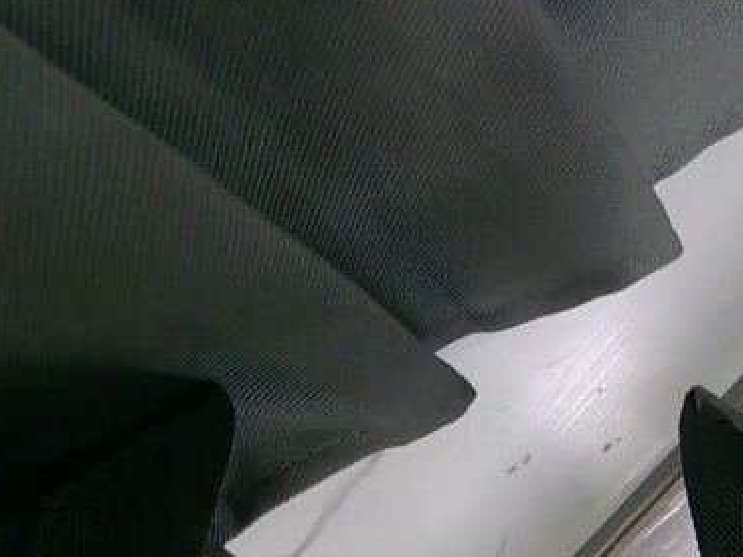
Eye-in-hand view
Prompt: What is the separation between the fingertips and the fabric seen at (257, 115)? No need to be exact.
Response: 0.07m

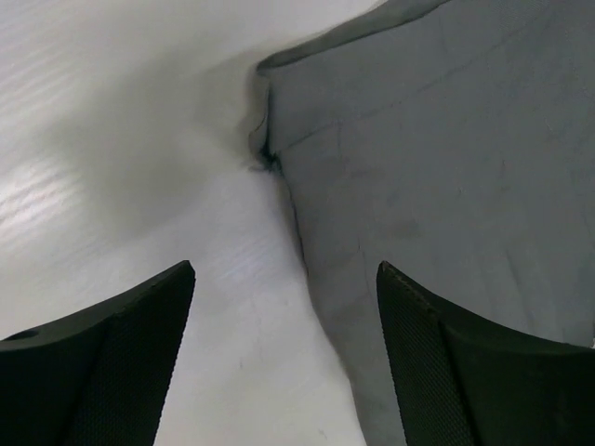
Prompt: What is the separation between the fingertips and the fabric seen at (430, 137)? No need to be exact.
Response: 0.15m

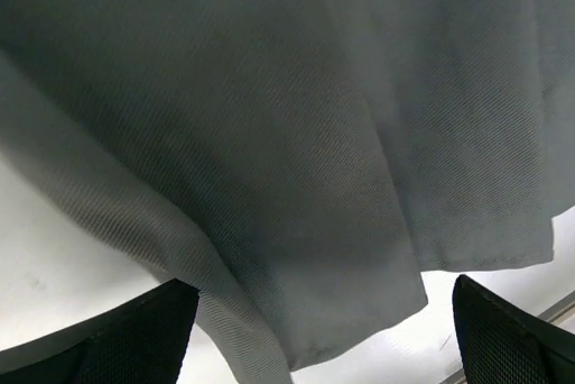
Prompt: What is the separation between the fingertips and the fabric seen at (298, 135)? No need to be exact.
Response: 0.05m

